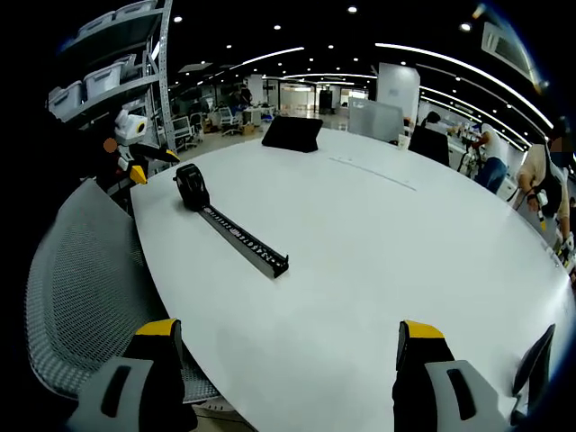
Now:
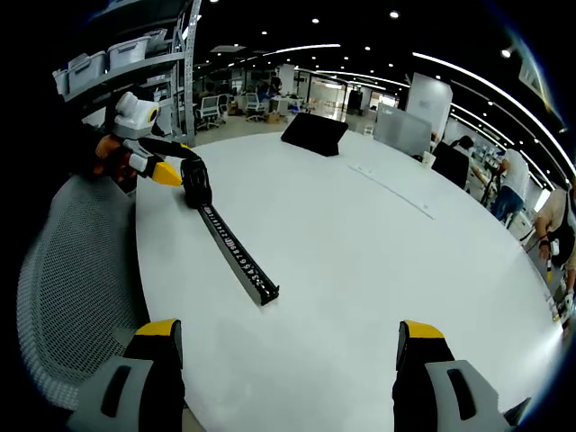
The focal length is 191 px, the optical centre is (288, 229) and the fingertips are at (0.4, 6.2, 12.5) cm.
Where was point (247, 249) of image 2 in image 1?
[251, 234]
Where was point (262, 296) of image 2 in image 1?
[274, 268]
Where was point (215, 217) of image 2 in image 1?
[216, 214]
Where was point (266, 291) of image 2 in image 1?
[277, 263]
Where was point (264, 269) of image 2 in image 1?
[271, 247]
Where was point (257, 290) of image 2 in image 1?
[269, 264]
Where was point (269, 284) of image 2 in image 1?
[278, 257]
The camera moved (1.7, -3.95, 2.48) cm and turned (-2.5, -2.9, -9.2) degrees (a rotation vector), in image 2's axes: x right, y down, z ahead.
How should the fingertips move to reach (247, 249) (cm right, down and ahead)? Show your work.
Match in image 1: (251, 234)
Lens distortion: small
Without the rotation = (251, 234) rotated by (2.5, 2.9, 9.2) degrees = (261, 221)
Disparity in y = 221 - 249 = -28 px
Pixels from centre = 221 - 229 = -8 px
Depth = (focal length * move down - pixels from centre * move ahead) / disparity = (191 * (-3.95) - (-8) * 2.48) / (-28) = (-754.45 - (-19.84)) / (-28) = -734.61 / (-28) = 26.2 cm
Right of the camera ≈ -5.8 cm
Down from the camera ≈ 2.9 cm
From the fingertips = (right, down, depth) - fingertips = (-5.8, 2.9, 26.2) - (0.4, 6.2, 12.5) = (-6.2, -3.3, 13.7) cm
Between the fingers? no
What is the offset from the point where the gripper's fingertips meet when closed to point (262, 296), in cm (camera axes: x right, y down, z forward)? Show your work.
Match in image 1: (274, 268)
Lens distortion: small
Without the rotation = (274, 268) rotated by (2.5, 2.9, 9.2) degrees = (278, 257)
Disparity in y = 257 - 296 = -39 px
Pixels from centre = 257 - 229 = 28 px
Depth = (focal length * move down - pixels from centre * move ahead) / disparity = (191 * (-3.95) - 28 * 2.48) / (-39) = (-754.45 - 69.44) / (-39) = -823.89 / (-39) = 21.1 cm
Right of the camera ≈ -3.1 cm
Down from the camera ≈ 7.8 cm
From the fingertips = (right, down, depth) - fingertips = (-3.1, 7.8, 21.1) - (0.4, 6.2, 12.5) = (-3.5, 1.6, 8.6) cm
Between the fingers? no
